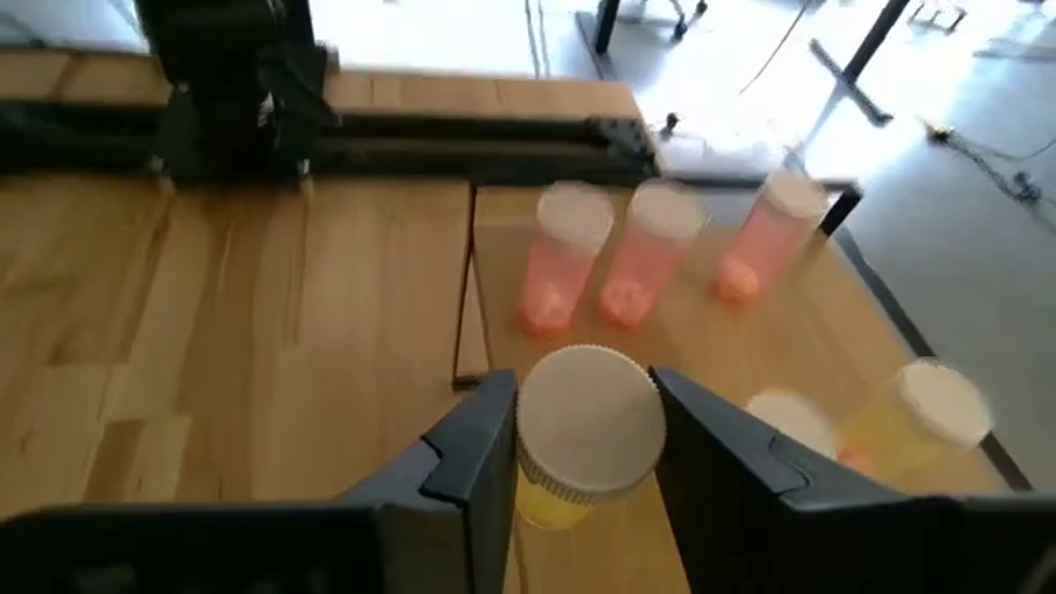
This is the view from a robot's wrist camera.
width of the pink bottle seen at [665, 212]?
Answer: 24 millimetres
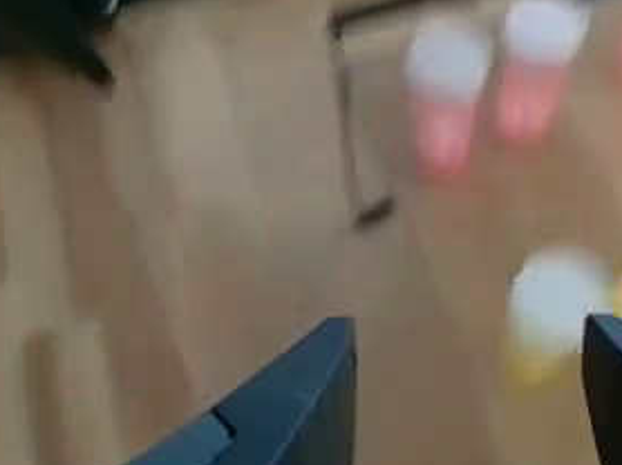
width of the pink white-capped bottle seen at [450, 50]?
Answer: 22 millimetres
